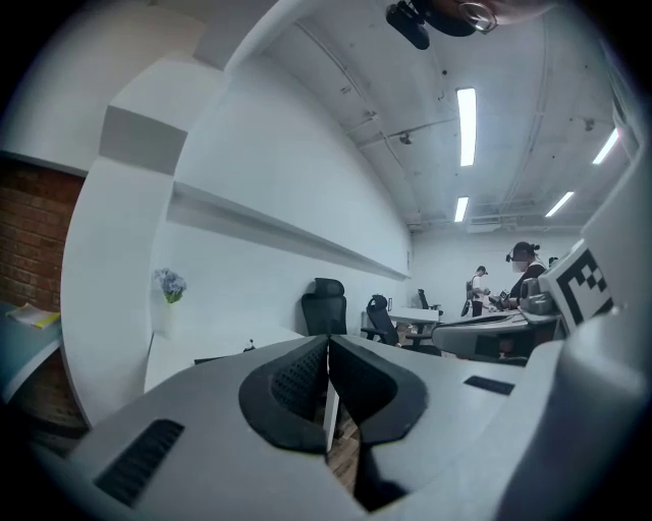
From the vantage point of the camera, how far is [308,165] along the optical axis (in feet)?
3.92

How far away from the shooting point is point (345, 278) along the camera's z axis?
6.011 feet

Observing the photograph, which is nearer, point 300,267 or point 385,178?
point 300,267

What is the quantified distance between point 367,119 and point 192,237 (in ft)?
7.50

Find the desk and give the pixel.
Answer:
(178,357)

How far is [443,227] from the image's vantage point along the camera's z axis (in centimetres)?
417.1

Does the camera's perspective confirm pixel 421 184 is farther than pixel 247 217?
Yes

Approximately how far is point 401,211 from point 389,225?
126.8cm

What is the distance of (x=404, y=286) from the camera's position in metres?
4.33

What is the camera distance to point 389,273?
10.441ft

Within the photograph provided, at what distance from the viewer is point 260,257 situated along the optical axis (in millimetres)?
1008

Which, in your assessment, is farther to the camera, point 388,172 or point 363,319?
point 388,172

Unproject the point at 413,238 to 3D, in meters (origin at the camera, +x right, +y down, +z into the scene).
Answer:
(2.868, -0.678, 4.737)

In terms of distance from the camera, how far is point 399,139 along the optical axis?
1648 mm

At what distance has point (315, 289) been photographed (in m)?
1.27

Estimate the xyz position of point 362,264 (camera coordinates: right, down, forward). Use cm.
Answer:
(50.4, 7.7, 219.4)

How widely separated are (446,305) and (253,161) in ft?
17.49

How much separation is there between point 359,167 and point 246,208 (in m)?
1.85
